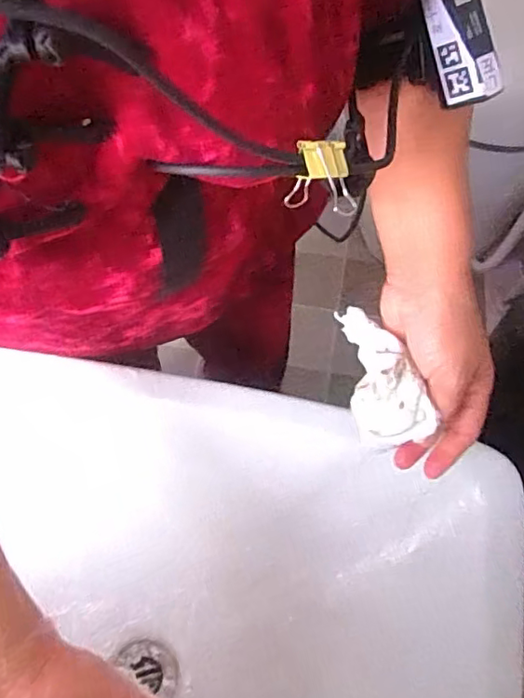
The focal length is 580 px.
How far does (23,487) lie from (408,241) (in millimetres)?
365

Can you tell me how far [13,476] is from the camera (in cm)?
48.9

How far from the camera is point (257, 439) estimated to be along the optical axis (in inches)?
20.96

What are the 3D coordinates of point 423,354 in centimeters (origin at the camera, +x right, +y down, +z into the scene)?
(10.6, 0.3, 38.1)

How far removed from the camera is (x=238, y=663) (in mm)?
561

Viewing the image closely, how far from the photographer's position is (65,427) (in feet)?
1.645

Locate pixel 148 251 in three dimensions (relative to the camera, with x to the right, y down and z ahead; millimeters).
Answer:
(-66, -58, 341)

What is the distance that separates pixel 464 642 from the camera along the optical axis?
18.87 inches

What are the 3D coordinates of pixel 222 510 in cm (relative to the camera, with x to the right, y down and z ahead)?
(-3.6, 15.0, 56.3)

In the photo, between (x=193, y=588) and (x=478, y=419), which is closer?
(x=478, y=419)

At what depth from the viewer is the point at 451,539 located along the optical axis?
1.644 ft

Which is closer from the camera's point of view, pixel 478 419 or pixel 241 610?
pixel 478 419

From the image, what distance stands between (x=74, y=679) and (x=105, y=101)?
33.6 centimetres

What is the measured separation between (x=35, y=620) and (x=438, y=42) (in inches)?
16.25

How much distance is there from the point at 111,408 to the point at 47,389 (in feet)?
0.177

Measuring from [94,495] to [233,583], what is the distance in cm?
15.7

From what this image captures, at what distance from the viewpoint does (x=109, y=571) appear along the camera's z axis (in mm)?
563

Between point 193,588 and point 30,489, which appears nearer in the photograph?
point 30,489

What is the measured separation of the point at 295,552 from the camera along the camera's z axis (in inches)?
22.12

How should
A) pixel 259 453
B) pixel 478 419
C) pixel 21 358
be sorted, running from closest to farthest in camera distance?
1. pixel 478 419
2. pixel 21 358
3. pixel 259 453

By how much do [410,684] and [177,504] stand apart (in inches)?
9.71

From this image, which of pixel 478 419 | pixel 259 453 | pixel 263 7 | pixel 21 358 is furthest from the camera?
pixel 259 453

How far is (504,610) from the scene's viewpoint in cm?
46.6
